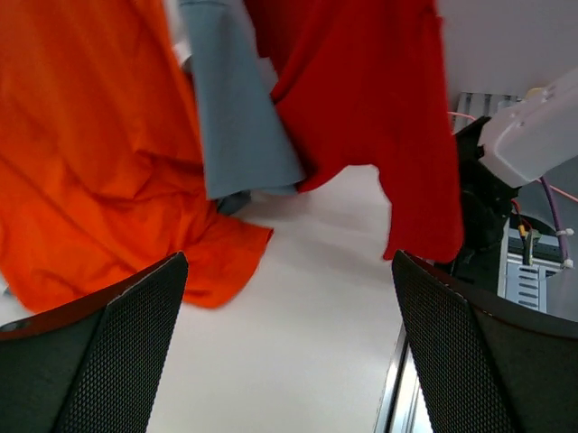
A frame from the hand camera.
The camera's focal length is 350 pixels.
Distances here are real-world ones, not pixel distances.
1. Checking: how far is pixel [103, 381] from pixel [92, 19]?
My estimate is 38.3 centimeters.
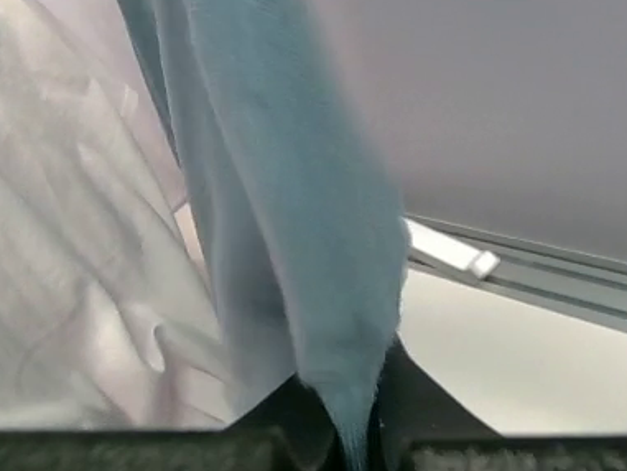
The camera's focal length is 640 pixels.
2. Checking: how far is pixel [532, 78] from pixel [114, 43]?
My estimate is 50.4 centimeters.
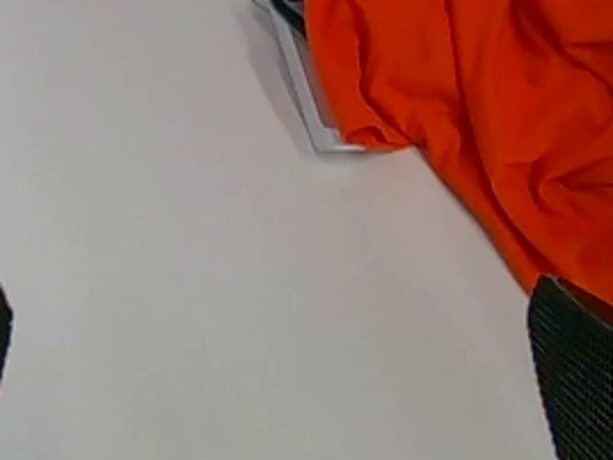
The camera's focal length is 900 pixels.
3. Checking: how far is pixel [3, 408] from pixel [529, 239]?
My estimate is 35.7 centimeters.
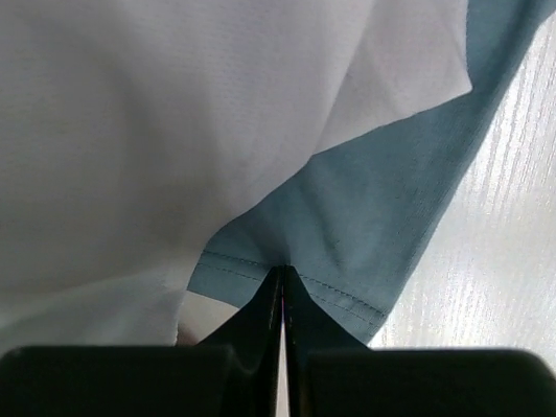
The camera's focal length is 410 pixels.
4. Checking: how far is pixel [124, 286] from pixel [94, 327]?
My estimate is 2.1 centimeters.
